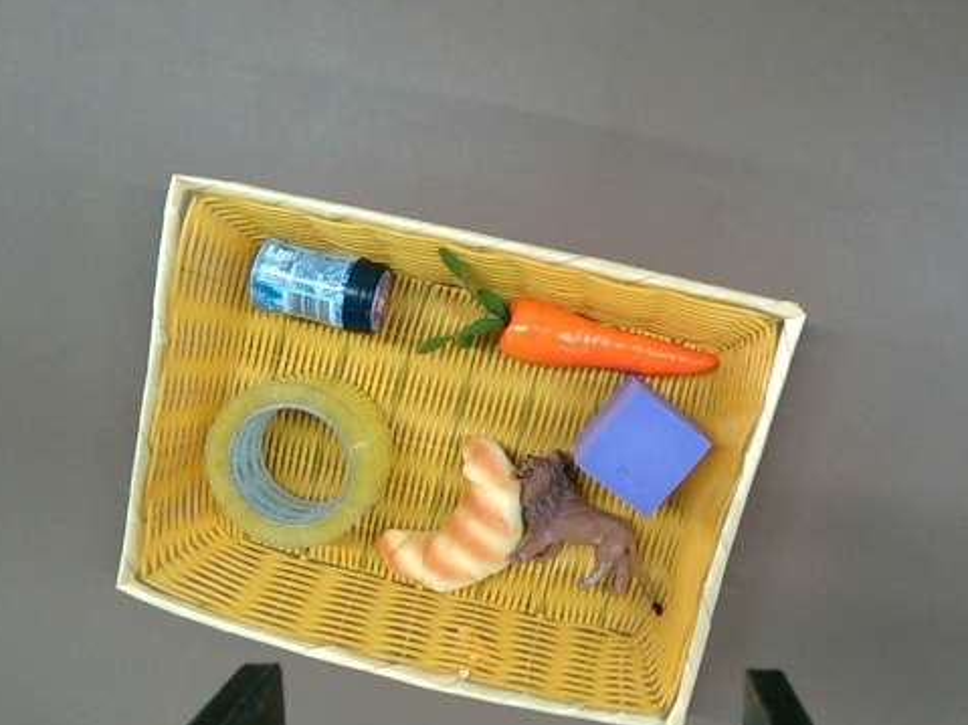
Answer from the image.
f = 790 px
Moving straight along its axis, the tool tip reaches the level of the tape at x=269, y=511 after 36 cm.
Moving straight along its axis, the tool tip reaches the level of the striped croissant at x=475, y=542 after 35 cm.
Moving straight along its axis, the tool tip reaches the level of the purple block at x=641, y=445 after 32 cm.
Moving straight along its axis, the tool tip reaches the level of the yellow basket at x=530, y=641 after 37 cm.
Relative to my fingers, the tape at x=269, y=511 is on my left.
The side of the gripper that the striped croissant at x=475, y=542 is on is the left.
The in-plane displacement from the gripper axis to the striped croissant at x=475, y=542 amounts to 5 cm to the left and 7 cm down.
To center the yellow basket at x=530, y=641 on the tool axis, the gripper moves 2 cm to the left and 15 cm down.
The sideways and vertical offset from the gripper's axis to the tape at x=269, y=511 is 19 cm to the left and 5 cm down.
